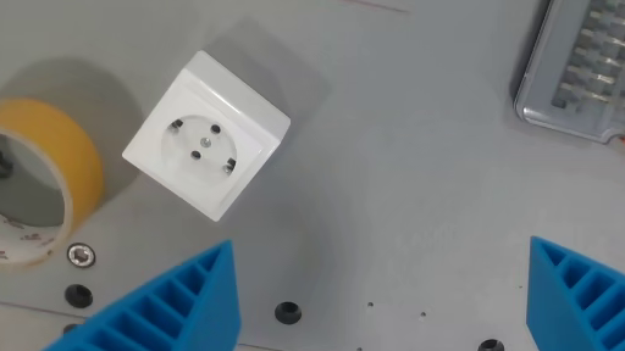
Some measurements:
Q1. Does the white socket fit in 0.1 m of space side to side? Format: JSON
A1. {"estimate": true}

